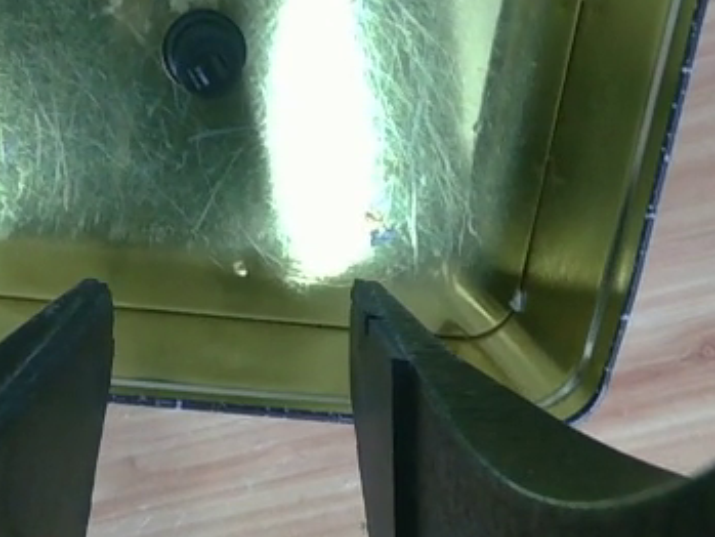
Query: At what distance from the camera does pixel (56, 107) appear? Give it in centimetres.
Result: 20.4 cm
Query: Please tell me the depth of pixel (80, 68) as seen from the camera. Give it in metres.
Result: 0.202 m
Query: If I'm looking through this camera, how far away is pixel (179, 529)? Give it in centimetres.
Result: 25.0 cm
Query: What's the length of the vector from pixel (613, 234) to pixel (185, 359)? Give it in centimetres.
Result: 9.7 cm
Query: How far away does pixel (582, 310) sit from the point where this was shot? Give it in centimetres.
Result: 20.5 cm
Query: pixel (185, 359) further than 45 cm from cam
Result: No
